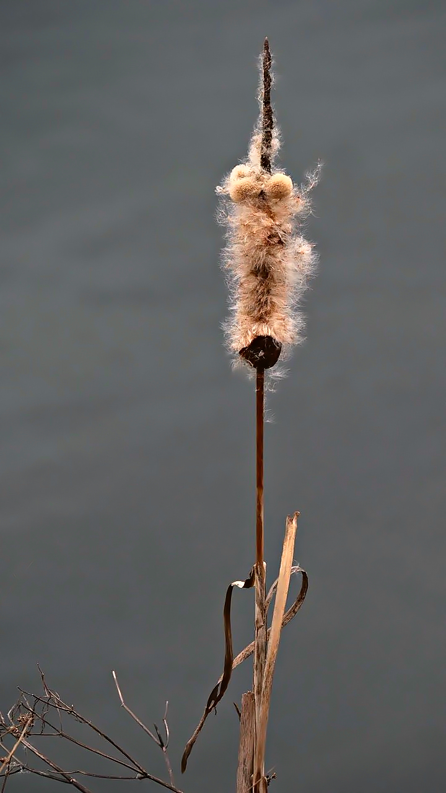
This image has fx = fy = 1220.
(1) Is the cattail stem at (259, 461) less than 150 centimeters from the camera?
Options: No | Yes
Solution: Yes
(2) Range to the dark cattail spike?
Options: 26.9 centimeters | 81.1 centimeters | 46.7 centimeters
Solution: 81.1 centimeters
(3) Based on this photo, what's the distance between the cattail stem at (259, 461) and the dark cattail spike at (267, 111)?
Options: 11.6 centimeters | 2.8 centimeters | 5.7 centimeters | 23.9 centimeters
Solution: 23.9 centimeters
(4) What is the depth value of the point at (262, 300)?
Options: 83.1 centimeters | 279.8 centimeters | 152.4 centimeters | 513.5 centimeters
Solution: 83.1 centimeters
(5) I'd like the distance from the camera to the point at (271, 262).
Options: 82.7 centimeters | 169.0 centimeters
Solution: 82.7 centimeters
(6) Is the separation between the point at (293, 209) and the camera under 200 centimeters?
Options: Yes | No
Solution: Yes
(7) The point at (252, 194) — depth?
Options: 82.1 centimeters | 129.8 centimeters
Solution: 82.1 centimeters
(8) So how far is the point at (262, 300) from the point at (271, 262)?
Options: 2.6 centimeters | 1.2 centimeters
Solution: 2.6 centimeters
